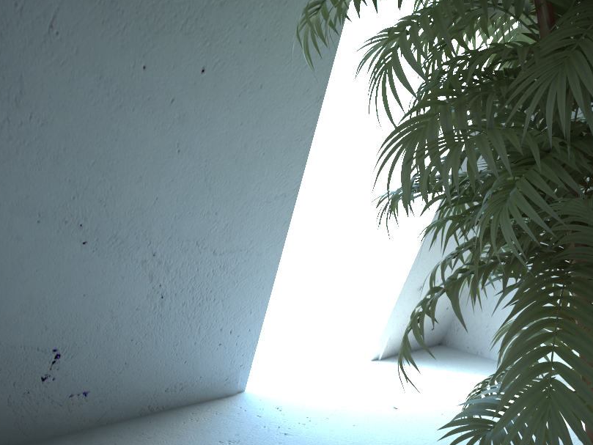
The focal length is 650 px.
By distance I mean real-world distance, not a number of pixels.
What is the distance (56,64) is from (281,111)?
2.18 feet

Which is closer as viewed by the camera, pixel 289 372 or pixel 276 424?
pixel 276 424

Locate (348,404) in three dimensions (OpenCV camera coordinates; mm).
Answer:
(208, 729, 2597)

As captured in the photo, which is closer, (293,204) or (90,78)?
(90,78)

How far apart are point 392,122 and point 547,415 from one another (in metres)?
0.45

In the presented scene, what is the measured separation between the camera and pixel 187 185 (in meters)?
1.98

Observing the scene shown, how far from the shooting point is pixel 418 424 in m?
2.34

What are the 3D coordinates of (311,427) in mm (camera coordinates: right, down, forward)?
(54, 757, 2390)

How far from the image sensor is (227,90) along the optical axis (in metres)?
1.83

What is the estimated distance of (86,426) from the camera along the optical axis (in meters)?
2.51

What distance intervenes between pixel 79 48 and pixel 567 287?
1.21m

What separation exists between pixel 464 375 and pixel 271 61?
1.71 metres

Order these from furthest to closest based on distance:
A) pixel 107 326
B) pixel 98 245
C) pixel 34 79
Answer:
pixel 107 326, pixel 98 245, pixel 34 79

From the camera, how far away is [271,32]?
177cm

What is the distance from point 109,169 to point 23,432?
1.19m

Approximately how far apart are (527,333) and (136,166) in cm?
124

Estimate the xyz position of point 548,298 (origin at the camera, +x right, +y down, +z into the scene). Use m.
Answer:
(0.38, 0.11, 0.99)

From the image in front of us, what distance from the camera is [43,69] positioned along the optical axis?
1557 mm

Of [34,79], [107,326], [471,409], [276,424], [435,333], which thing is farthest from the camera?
[435,333]

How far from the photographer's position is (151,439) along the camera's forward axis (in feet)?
7.79

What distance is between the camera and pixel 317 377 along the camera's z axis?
2968 millimetres

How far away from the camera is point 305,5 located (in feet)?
5.80
